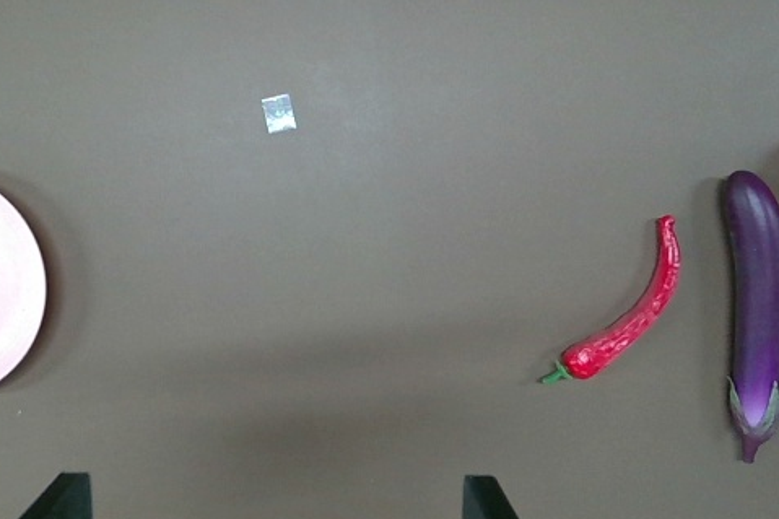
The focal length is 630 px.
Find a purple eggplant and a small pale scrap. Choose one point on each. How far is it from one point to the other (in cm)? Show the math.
Purple eggplant: pixel (760, 243), depth ≈ 51.5 cm
Small pale scrap: pixel (278, 114), depth ≈ 53.9 cm
Gap in the image plane ≈ 41.3 cm
Depth gap = 53.9 - 51.5 = 2.4 cm
Total distance = sqrt(gap in the image plane^2 + depth gap^2) = sqrt(41.3^2 + 2.4^2) = 41.4 cm
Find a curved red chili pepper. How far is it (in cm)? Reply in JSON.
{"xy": [591, 357], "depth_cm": 53.0}
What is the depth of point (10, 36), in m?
0.536
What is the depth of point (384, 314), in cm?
55.0
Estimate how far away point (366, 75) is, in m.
0.536
